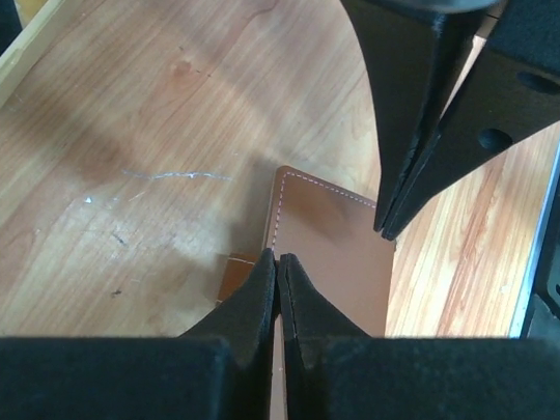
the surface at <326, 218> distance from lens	189 mm
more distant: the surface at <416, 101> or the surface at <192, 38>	The surface at <192, 38>
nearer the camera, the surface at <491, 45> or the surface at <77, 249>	The surface at <491, 45>
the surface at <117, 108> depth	162 mm
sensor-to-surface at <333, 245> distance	191 mm
